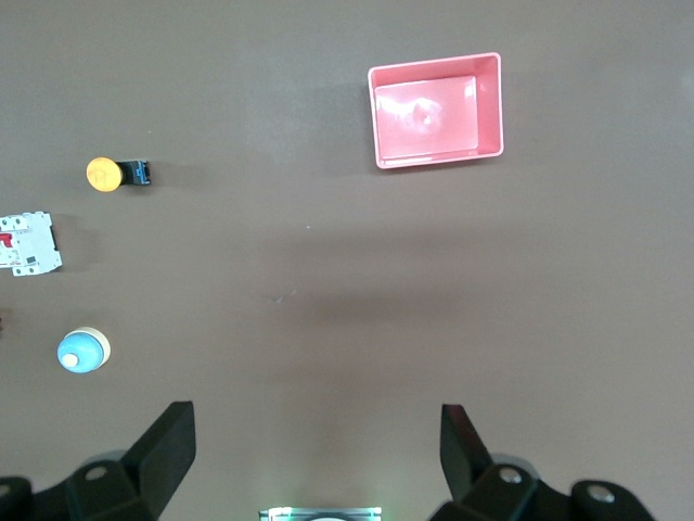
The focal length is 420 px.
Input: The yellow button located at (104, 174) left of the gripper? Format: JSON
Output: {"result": true}
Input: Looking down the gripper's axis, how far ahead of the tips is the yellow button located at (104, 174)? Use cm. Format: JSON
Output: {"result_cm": 33}
